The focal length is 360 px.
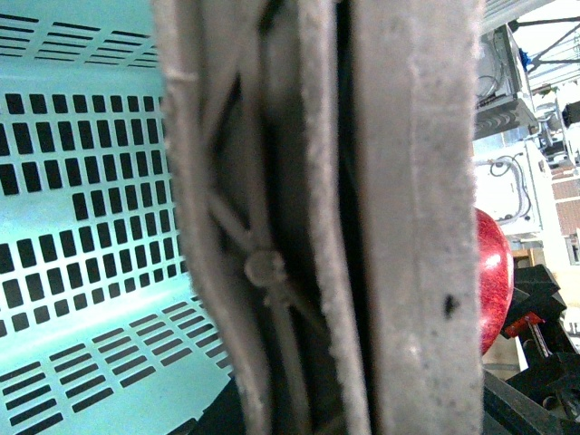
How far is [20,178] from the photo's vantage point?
0.799ft

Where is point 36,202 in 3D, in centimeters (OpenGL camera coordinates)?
(-17.9, 1.4, -25.4)

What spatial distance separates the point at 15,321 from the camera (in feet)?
0.848

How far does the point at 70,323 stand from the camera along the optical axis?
0.283 m

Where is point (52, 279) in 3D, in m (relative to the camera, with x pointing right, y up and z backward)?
(-0.179, -0.044, -0.270)

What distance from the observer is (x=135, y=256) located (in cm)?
31.0

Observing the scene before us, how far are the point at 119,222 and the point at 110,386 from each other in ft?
0.411

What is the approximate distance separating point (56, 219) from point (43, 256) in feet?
0.093

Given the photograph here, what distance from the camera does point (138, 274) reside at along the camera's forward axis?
1.032ft

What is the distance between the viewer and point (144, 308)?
32.1 centimetres

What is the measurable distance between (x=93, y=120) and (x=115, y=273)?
123 millimetres

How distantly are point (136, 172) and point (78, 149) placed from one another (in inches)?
1.80

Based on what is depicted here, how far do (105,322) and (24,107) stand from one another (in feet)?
0.565

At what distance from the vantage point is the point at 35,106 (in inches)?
9.45

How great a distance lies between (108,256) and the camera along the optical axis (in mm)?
296

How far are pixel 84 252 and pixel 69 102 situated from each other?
0.112m

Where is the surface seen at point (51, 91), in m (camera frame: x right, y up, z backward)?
(-0.162, 0.088, -0.243)

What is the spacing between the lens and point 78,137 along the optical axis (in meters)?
0.263
